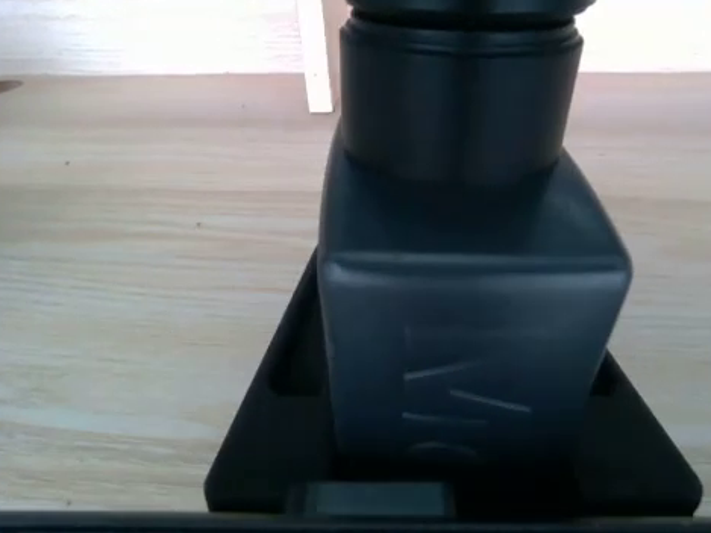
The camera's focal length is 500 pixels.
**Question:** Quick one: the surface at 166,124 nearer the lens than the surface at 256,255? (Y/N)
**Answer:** N

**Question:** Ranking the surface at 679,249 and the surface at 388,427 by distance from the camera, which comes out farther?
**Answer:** the surface at 679,249

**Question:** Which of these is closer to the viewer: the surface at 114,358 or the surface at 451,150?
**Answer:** the surface at 451,150

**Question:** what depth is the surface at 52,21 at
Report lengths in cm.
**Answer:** about 48.0 cm

